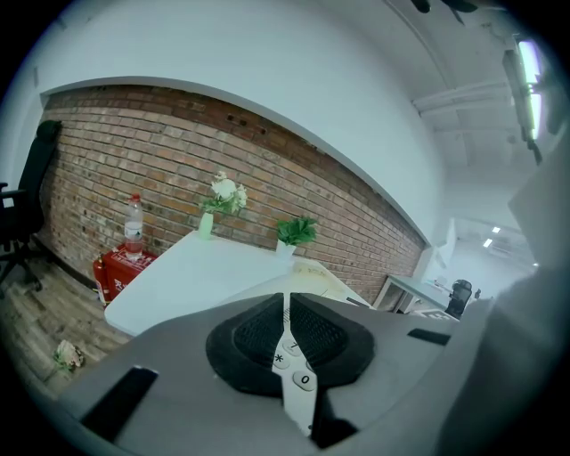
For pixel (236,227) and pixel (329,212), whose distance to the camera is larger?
pixel (329,212)
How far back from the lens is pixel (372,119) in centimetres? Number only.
71
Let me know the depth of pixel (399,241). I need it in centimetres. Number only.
136
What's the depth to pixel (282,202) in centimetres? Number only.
78
